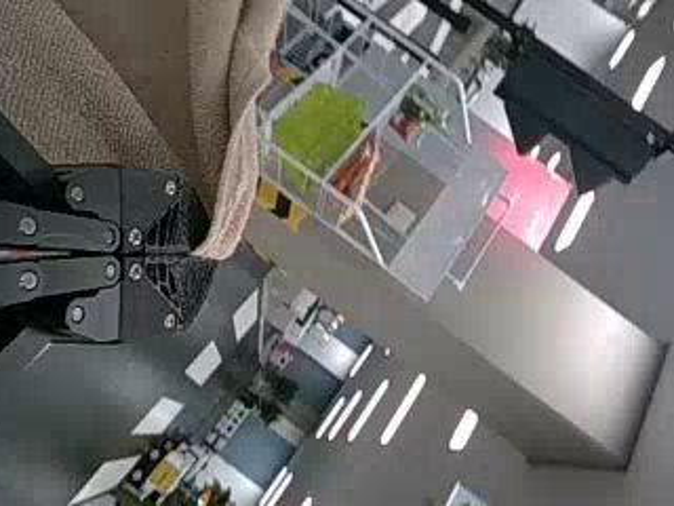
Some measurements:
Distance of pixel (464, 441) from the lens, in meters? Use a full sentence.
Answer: In this image, the depth of pixel (464, 441) is roughly 3.79 m.
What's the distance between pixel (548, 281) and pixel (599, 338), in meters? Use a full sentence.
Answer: The direct distance between pixel (548, 281) and pixel (599, 338) works out to 0.37 m.
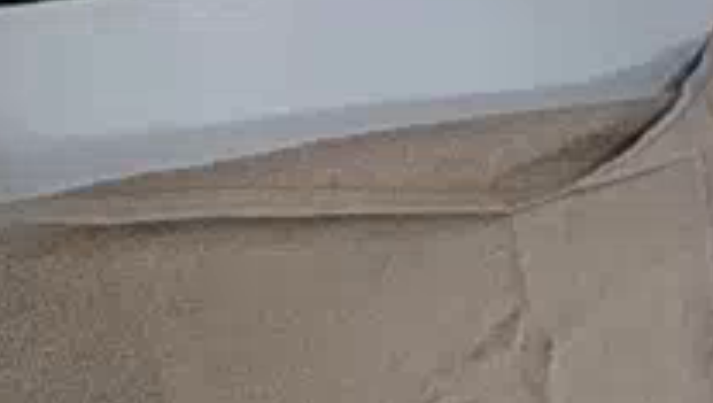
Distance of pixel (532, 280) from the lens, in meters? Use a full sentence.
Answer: In this image, the depth of pixel (532, 280) is roughly 0.38 m.
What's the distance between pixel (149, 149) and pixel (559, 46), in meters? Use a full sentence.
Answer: The direct distance between pixel (149, 149) and pixel (559, 46) works out to 0.24 m.
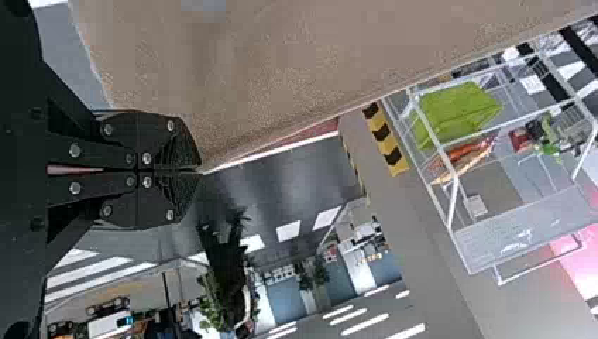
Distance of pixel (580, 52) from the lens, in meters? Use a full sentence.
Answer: In this image, the depth of pixel (580, 52) is roughly 1.81 m.
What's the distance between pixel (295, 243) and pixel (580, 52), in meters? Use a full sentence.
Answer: The direct distance between pixel (295, 243) and pixel (580, 52) works out to 8.10 m.
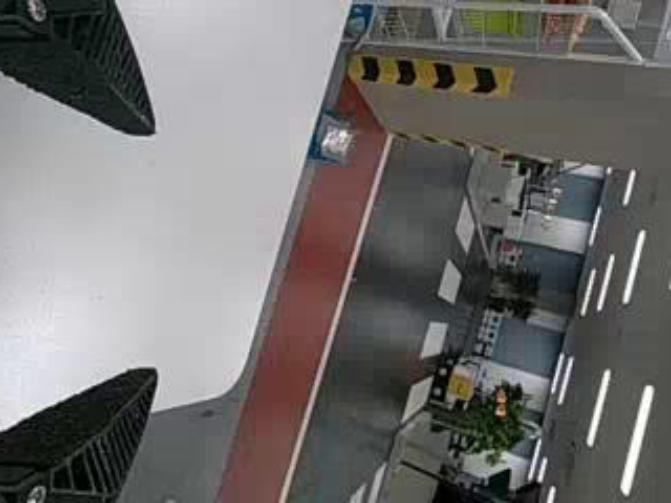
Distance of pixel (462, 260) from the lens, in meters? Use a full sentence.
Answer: In this image, the depth of pixel (462, 260) is roughly 7.67 m.
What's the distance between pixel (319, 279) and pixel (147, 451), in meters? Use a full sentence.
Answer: The direct distance between pixel (319, 279) and pixel (147, 451) works out to 1.31 m.
